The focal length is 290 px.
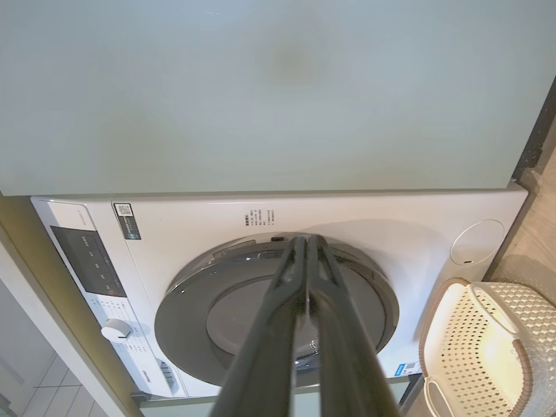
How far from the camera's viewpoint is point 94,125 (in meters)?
0.375

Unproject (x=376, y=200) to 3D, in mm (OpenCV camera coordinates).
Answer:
(160, -13, 448)

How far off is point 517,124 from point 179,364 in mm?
782

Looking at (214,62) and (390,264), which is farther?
(390,264)

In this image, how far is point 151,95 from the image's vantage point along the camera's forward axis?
360mm

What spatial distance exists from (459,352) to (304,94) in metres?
0.661

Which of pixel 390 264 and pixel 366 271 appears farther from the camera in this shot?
pixel 390 264

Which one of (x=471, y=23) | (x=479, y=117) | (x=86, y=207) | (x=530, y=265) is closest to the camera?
(x=471, y=23)

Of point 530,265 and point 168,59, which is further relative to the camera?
point 530,265

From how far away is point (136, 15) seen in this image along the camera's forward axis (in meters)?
0.317

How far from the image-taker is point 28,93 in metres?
0.352

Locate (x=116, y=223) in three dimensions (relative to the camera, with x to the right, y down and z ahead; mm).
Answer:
(-243, 23, 454)

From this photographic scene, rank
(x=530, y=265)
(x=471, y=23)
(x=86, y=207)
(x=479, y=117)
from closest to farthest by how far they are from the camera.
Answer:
(x=471, y=23), (x=479, y=117), (x=86, y=207), (x=530, y=265)

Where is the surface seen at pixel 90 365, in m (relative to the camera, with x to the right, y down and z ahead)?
(-0.387, 0.324, 0.613)

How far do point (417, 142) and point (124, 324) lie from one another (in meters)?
0.637

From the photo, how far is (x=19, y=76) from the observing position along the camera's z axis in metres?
0.342

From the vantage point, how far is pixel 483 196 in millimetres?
456

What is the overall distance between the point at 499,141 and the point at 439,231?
0.594 ft

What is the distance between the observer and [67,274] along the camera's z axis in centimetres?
54.6

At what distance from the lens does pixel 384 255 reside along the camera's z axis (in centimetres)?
51.5

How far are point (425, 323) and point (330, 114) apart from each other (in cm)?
55.9

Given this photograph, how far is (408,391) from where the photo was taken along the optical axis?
0.865 m

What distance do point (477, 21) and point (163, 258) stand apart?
0.568 m
